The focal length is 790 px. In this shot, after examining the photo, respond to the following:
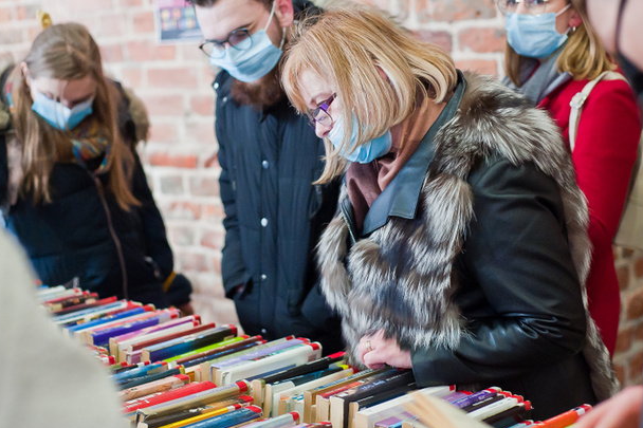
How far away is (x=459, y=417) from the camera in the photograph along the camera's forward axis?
0.99 meters

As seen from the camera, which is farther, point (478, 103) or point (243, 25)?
point (243, 25)

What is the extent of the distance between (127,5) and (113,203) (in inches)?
50.6

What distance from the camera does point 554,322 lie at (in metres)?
1.57

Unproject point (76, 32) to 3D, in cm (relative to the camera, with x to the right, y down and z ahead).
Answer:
(-79, -58, 254)

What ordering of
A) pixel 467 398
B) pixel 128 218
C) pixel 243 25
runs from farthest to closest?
pixel 128 218, pixel 243 25, pixel 467 398

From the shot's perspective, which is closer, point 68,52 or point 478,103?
point 478,103

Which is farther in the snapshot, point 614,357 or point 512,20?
point 614,357

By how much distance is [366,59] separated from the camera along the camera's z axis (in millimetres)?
1748

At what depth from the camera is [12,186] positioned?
2.52m

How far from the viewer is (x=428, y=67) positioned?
69.3 inches

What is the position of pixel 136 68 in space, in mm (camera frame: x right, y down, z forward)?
(-851, -673, 3653)

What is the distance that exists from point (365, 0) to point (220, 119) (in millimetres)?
715

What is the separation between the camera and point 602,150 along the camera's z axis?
213cm

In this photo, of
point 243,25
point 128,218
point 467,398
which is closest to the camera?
point 467,398

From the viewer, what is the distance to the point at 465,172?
5.33 feet

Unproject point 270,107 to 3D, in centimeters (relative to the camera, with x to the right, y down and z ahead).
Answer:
(-15, -32, 235)

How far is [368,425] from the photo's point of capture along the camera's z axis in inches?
53.7

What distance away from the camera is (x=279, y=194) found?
7.66ft

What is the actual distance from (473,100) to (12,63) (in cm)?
173

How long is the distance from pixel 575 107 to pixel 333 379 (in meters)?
1.10

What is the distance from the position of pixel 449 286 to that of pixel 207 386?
52 cm

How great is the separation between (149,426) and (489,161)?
32.8 inches
